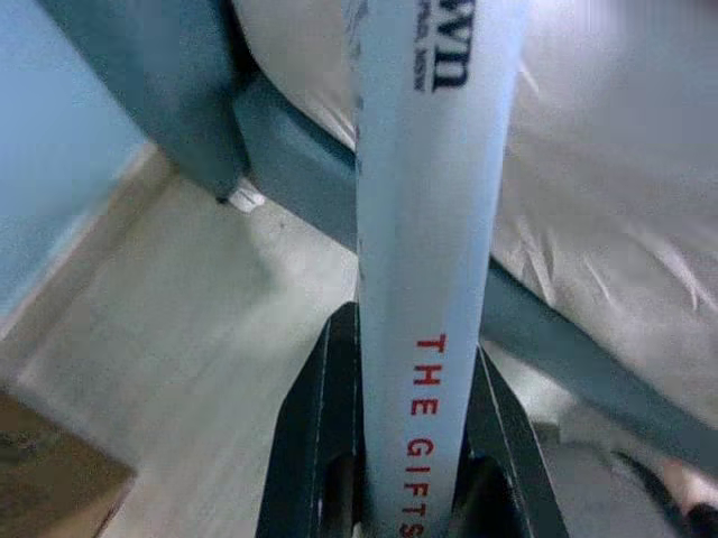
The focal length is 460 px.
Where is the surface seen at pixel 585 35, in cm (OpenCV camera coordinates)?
(10.9, -11.4, 22.3)

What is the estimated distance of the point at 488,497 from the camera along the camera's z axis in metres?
0.068

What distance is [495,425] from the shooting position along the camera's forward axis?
0.232 feet

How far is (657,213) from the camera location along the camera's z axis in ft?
0.866

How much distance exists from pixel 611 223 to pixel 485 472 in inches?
10.71

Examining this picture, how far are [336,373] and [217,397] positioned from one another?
69.3 centimetres

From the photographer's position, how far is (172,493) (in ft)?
2.201

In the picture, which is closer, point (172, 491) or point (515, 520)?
point (515, 520)

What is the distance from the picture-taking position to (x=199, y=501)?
67.1 cm

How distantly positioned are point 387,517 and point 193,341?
71.4 centimetres

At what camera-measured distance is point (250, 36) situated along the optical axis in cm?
39.6

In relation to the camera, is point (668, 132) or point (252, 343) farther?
point (252, 343)

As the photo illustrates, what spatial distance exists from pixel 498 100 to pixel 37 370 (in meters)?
0.852

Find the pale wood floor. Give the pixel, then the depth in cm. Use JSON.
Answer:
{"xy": [190, 326], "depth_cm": 72.8}

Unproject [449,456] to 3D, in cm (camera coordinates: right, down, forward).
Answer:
(1.2, 2.7, 6.5)

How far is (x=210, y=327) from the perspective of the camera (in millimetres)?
728

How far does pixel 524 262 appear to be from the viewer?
0.380 meters

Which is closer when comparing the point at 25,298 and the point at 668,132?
the point at 668,132
